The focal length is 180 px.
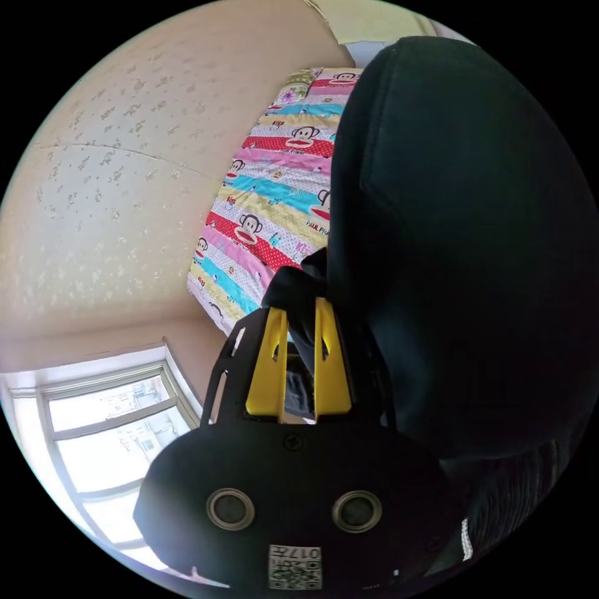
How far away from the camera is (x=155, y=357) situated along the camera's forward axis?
59.22 inches

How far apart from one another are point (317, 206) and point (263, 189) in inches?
21.37

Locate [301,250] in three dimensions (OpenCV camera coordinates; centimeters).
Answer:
(-0.9, -32.8, 102.3)

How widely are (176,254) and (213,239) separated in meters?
0.50

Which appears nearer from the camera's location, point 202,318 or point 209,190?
point 209,190

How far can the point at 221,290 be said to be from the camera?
1531mm

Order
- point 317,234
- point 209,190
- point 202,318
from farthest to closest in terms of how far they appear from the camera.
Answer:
point 202,318, point 209,190, point 317,234

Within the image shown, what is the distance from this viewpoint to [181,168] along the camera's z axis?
1.06 m

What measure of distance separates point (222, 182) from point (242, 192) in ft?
1.45

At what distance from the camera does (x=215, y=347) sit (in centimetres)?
203.3

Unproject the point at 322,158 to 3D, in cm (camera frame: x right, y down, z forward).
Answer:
(13.2, -98.2, 92.6)

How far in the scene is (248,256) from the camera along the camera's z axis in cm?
129.7

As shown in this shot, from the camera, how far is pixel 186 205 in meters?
1.34

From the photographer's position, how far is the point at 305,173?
3.279 feet

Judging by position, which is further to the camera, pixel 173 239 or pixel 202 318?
pixel 202 318

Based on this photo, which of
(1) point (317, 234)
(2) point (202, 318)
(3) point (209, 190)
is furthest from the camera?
(2) point (202, 318)

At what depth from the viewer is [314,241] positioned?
0.97m

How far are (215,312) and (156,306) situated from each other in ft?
3.08

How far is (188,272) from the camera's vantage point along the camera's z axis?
1.85 metres

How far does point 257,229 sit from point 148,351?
1691 millimetres

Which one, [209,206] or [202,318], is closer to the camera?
[209,206]

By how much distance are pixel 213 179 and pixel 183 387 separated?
6.985ft

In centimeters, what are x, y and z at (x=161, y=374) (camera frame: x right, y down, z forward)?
(-160.5, 78.8, 151.4)
